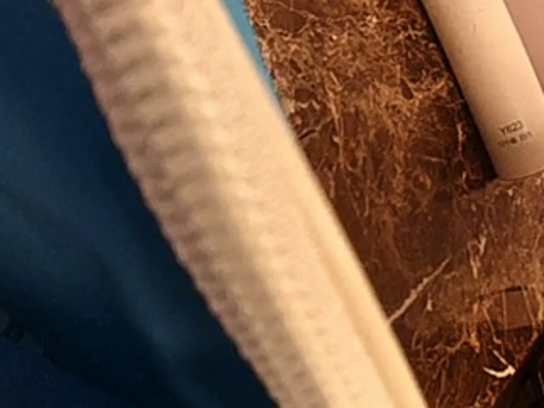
Query: Measure how much further back the spot at pixel (495, 227) is relative to the spot at pixel (356, 115). In metres, please.
Result: Approx. 0.109 m.
Query: Which is nearer to the camera, would you say: the spot at pixel (400, 143) or the spot at pixel (275, 56)?
Result: The spot at pixel (275, 56).
Query: is the spot at pixel (431, 92) closer than 0.19 m to the camera
Return a boolean.
Result: False
Query: How far back from the lens is the spot at pixel (475, 204) in metres?
Result: Approx. 0.442 m.
Query: Quick check: how far is the spot at pixel (275, 56) from the spot at pixel (475, 204) in metres?
Result: Approx. 0.222 m.
Query: Depth reading at the spot at pixel (539, 143) in metres?
Result: Approx. 0.436 m.
Query: what is distance between the spot at pixel (400, 143) and the spot at pixel (356, 115)
In metres, please.
Result: Approx. 0.047 m.
